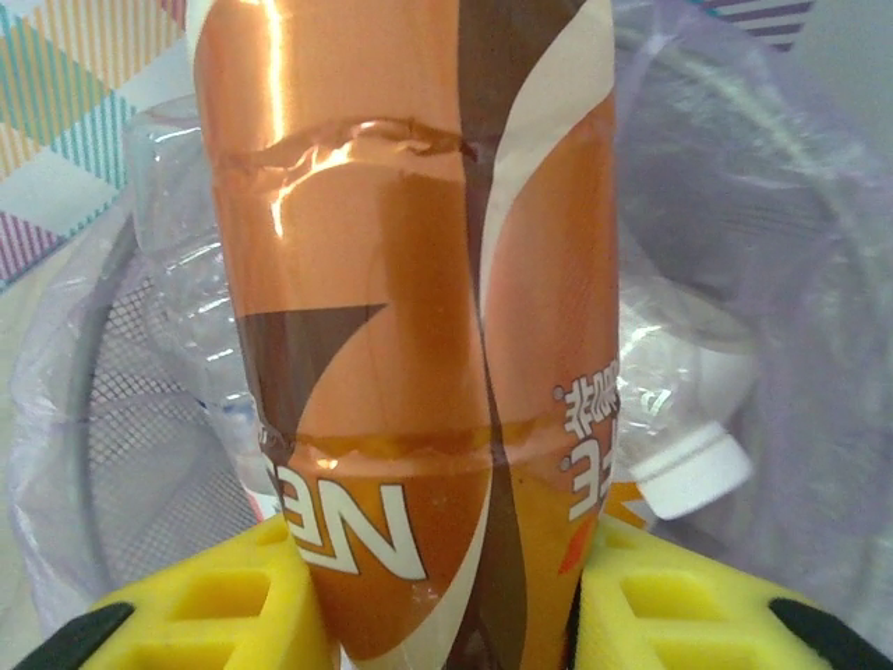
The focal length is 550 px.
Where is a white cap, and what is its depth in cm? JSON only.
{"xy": [702, 466], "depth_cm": 16.7}
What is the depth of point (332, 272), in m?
0.062
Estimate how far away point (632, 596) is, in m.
0.069
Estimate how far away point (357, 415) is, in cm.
6.4
